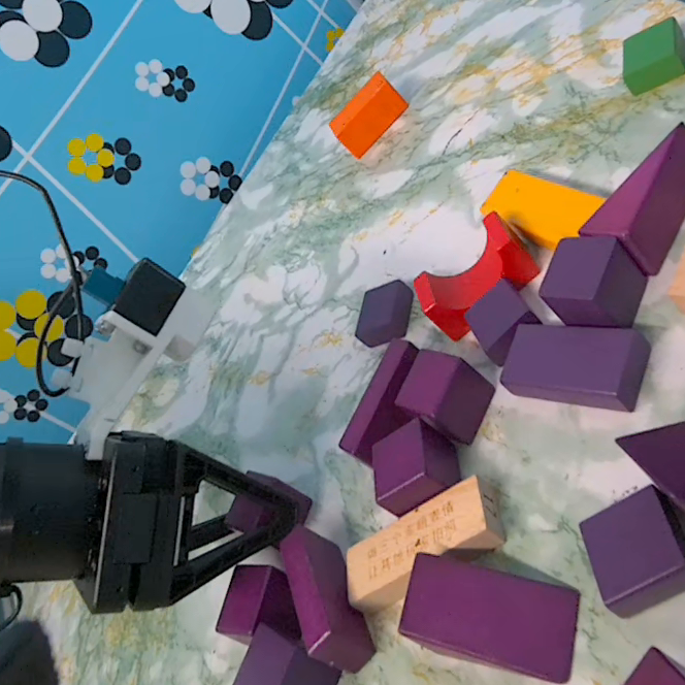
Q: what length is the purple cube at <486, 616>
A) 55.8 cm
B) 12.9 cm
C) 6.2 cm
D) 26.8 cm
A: C
